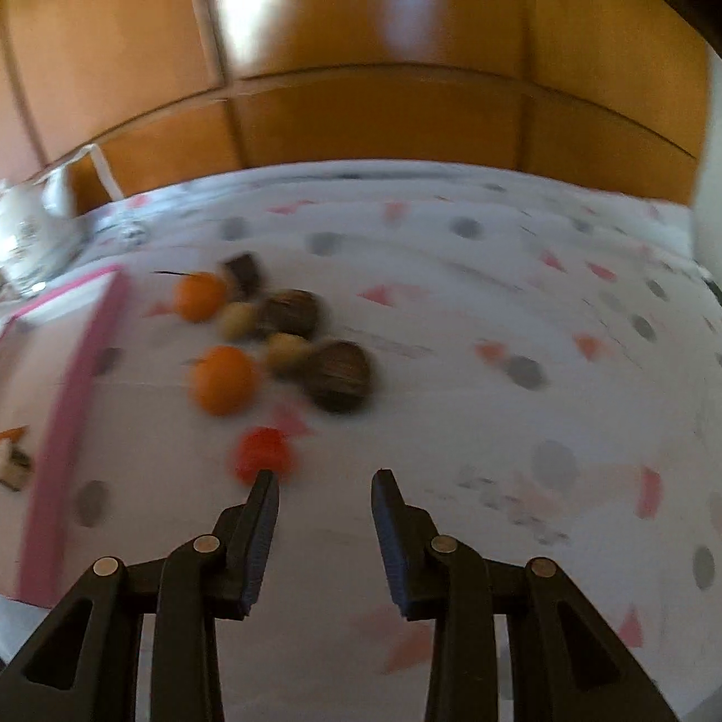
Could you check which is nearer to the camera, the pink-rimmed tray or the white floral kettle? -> pink-rimmed tray
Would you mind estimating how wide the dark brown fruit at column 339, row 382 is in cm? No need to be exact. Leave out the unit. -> 4
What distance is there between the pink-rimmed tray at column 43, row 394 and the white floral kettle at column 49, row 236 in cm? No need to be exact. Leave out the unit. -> 29
